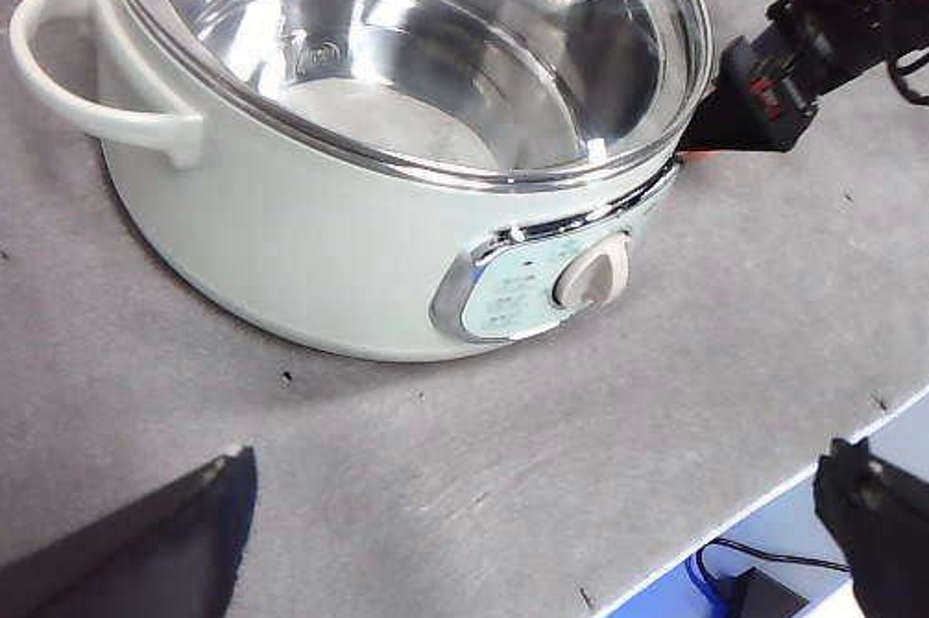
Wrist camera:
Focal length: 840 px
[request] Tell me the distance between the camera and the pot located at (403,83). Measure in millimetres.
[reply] 457 mm
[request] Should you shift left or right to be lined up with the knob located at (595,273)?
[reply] Right
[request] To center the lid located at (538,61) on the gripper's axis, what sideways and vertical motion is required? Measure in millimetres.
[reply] Left by 2 mm / up by 36 mm
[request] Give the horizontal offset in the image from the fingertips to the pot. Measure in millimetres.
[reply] Left by 75 mm
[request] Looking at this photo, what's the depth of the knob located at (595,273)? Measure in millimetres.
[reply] 332 mm
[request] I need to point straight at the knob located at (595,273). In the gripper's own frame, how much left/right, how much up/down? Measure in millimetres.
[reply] Right by 21 mm / down by 34 mm
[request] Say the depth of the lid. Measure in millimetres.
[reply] 436 mm
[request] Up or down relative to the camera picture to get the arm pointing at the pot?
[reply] Up
